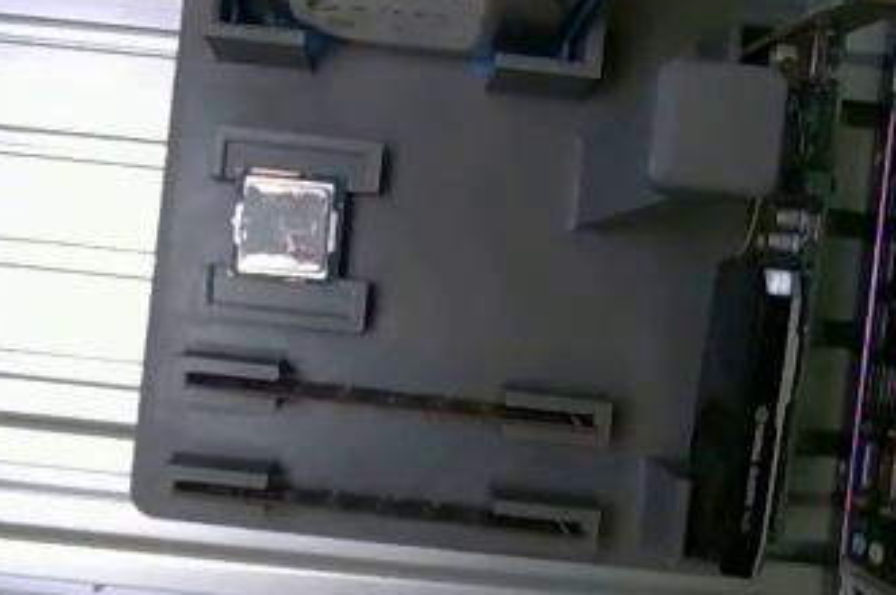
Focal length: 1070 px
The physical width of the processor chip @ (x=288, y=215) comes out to four centimetres.
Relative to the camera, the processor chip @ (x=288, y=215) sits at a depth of thirty-six centimetres.
